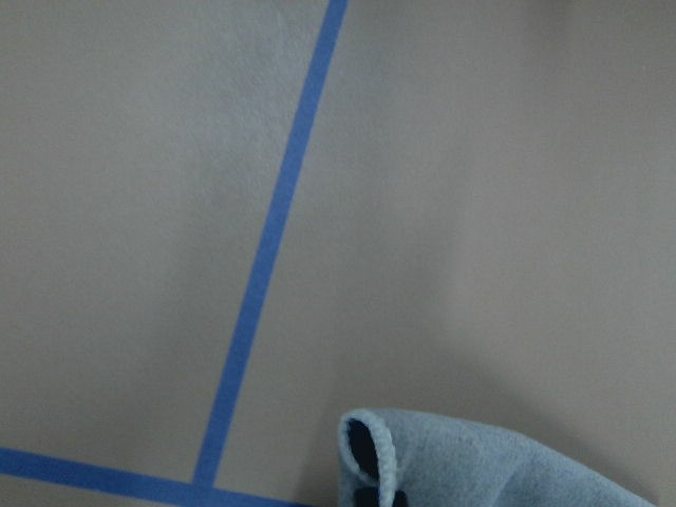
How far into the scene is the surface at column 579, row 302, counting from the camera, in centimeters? Its depth is about 28.5 cm.
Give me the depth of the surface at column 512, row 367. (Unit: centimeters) I'd say 26.8 cm.
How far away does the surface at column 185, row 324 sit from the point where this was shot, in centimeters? Somewhere near 22.7 cm.
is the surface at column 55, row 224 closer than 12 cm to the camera No.
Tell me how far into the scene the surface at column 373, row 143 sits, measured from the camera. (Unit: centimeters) Approximately 26.5 cm.
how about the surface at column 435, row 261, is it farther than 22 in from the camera No.
